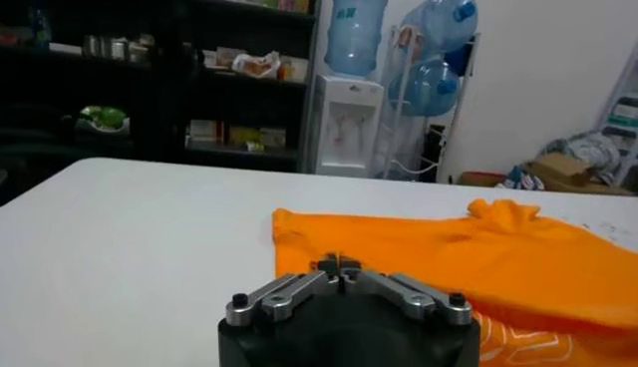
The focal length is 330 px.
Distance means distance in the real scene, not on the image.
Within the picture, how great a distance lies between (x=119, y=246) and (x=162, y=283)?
0.267 ft

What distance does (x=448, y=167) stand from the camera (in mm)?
2258

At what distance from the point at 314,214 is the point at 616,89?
8.980ft

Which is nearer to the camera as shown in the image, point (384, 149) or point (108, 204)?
point (108, 204)

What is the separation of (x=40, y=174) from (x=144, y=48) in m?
0.867

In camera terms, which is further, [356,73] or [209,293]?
[356,73]

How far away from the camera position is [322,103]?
1.587 meters

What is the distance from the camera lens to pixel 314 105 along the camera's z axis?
170.5cm

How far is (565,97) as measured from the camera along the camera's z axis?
217.5 centimetres

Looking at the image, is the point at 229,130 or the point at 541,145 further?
the point at 541,145

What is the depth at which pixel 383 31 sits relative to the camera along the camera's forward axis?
1.817 m

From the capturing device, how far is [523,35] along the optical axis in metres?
1.958

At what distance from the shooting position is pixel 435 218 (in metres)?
0.503

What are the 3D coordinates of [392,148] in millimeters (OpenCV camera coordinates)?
(463, -240, 2121)

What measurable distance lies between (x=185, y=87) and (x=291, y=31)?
34.84 inches

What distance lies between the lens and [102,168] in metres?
0.510

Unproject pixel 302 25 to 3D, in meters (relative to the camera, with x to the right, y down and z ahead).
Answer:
(-0.095, -0.834, 1.706)
